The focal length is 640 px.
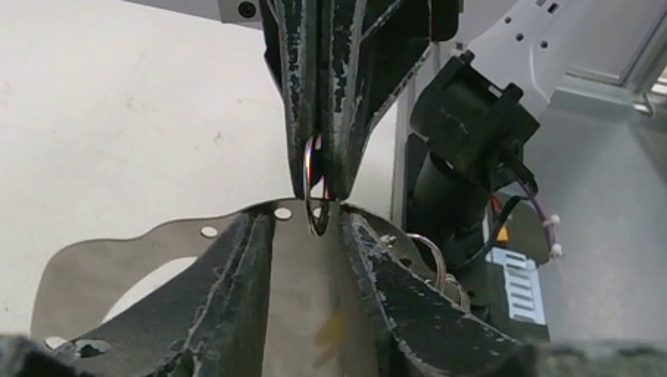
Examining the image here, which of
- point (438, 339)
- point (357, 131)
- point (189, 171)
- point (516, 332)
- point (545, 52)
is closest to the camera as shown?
point (438, 339)

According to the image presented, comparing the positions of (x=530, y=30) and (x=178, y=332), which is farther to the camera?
(x=530, y=30)

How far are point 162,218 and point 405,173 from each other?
0.225 m

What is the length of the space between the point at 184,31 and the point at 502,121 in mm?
392

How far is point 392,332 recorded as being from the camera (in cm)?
8.0

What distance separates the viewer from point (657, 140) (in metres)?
0.743

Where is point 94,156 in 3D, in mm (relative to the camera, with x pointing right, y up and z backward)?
(-206, 27, -542)

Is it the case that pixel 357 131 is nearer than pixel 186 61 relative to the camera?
Yes

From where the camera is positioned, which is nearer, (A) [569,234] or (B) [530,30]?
(B) [530,30]

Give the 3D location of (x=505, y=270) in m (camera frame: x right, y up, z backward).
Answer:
(0.145, -0.069, -0.553)

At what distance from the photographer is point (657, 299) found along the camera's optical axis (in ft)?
1.854

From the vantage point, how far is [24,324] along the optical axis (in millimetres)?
424

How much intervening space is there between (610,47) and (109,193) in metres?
0.604

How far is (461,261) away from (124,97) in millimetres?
346

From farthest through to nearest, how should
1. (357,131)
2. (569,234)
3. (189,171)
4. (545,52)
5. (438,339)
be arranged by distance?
(569,234) → (189,171) → (545,52) → (357,131) → (438,339)

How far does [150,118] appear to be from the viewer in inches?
23.23

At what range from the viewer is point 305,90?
0.147 meters

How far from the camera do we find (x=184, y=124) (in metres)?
0.593

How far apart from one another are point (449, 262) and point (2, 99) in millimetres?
425

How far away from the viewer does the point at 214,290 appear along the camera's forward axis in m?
0.096

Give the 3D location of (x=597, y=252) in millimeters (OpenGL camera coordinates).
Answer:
(238, -57, -592)

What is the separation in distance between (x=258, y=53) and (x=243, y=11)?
1.619 feet

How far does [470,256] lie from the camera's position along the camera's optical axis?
541 mm
